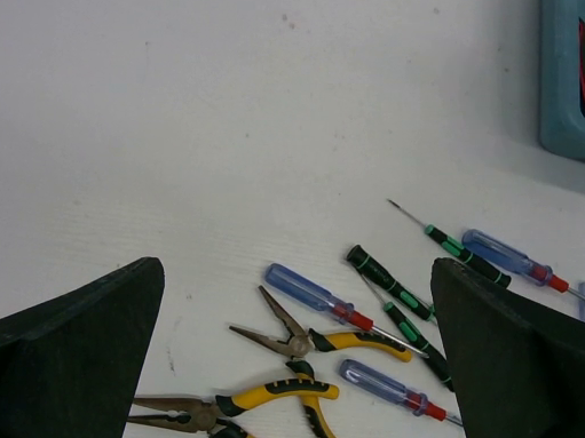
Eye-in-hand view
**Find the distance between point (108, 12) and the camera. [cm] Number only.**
40.4

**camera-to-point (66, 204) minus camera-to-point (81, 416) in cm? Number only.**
25.8

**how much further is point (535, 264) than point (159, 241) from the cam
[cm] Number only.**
6.7

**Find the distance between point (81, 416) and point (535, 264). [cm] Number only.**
44.3

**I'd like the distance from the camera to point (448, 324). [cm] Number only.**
13.1

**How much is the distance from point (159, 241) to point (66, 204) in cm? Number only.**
7.7

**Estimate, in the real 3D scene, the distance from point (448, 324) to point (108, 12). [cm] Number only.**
40.8

